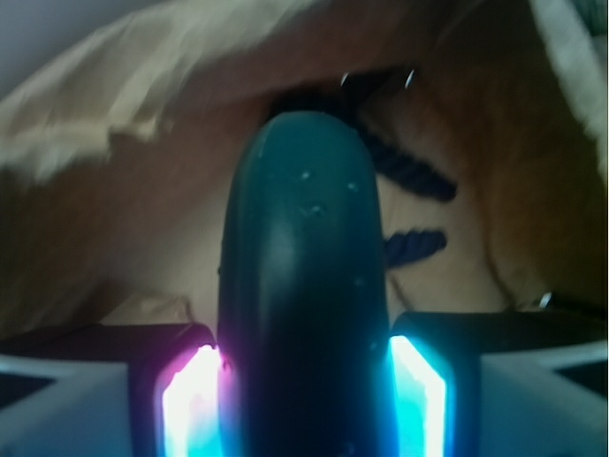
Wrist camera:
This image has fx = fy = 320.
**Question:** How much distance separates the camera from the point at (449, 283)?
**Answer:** 16.8cm

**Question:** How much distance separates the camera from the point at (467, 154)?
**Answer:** 13.2cm

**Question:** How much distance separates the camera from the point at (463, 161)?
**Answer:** 13.7cm

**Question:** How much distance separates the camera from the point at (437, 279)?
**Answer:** 16.7cm

